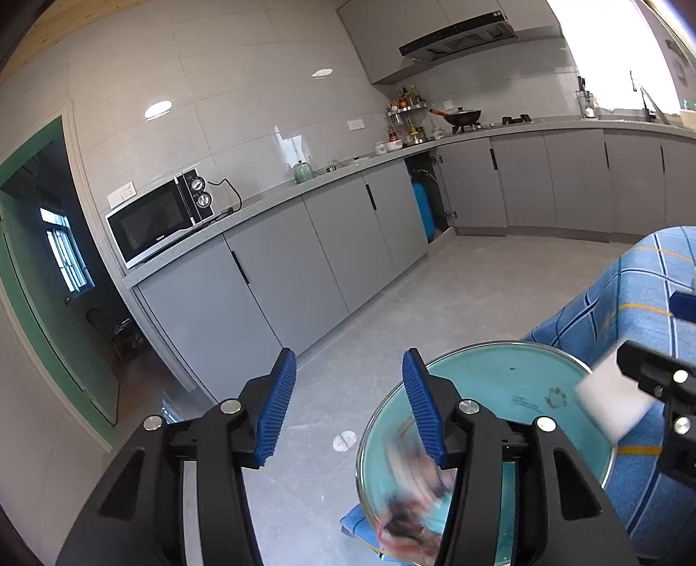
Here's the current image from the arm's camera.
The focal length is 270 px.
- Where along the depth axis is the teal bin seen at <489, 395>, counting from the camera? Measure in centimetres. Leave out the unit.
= 27.3
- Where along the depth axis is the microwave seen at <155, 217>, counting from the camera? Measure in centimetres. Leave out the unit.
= 89.5
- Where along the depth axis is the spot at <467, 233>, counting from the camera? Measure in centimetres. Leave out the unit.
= 202.1
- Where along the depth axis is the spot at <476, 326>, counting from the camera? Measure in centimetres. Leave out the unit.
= 113.7
